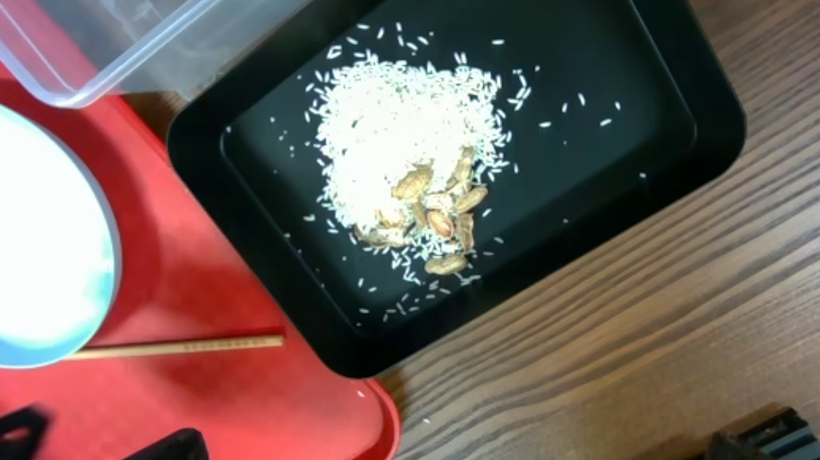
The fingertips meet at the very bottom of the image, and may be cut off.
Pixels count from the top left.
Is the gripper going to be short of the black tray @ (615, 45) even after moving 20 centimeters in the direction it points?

Yes.

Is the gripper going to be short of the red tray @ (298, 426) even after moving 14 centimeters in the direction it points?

Yes.

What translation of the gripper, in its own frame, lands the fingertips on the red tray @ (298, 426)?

116 millimeters to the left, then 191 millimeters down, then 221 millimeters forward.

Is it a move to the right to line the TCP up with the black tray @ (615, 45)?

Yes.

